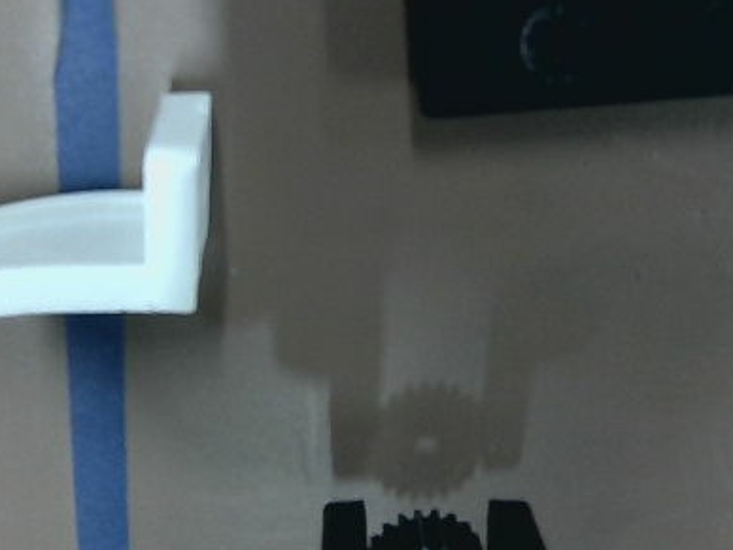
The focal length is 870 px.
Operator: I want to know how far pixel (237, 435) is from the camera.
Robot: 160 mm
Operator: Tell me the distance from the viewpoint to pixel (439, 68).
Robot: 125 mm
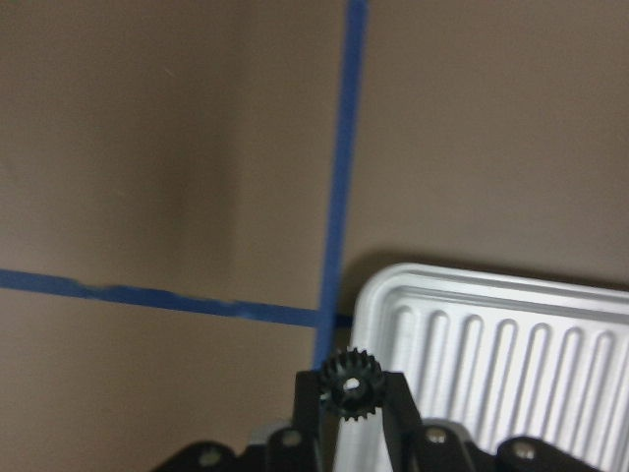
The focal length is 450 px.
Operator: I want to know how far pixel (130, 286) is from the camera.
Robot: 239 mm
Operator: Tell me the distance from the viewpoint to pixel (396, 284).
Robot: 247 mm
